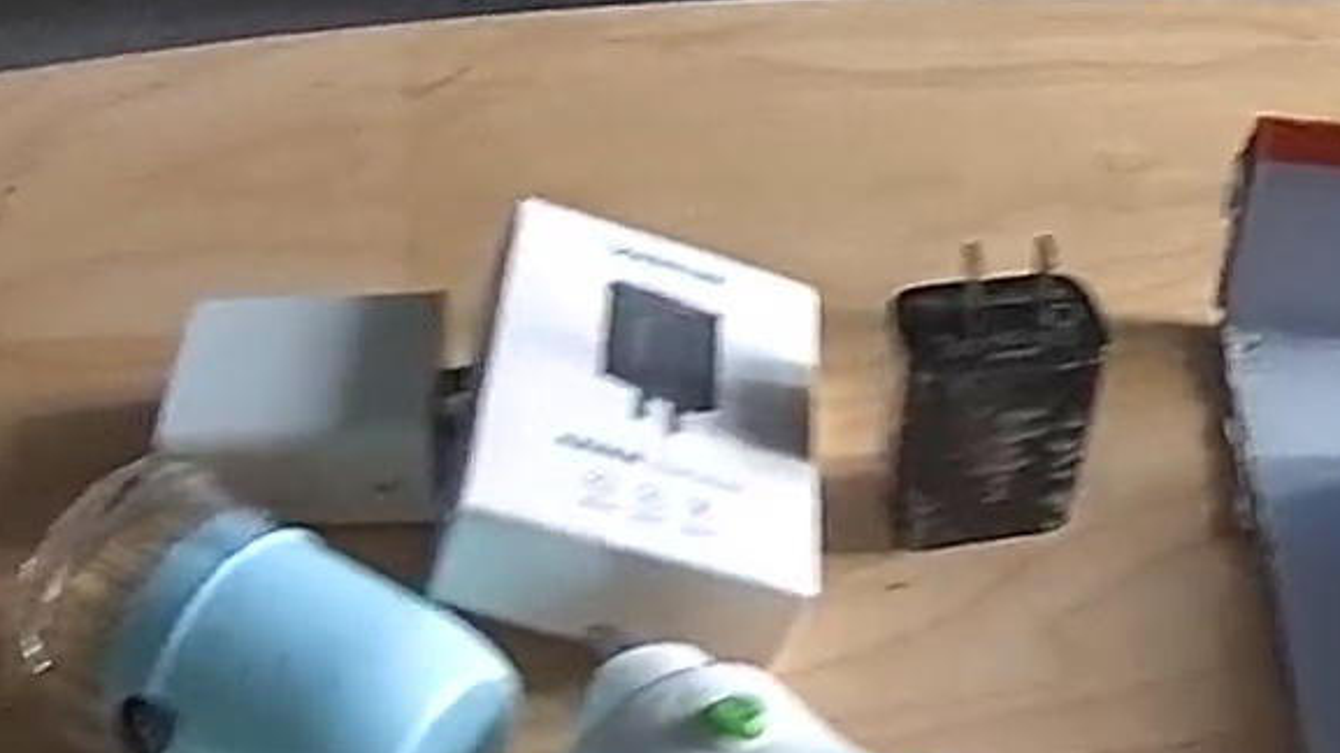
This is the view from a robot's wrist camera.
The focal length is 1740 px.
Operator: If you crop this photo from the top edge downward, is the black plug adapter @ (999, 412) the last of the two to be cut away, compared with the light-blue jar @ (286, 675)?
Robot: no
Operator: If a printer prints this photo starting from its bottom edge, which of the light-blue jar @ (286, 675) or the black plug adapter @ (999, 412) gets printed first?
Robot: the light-blue jar
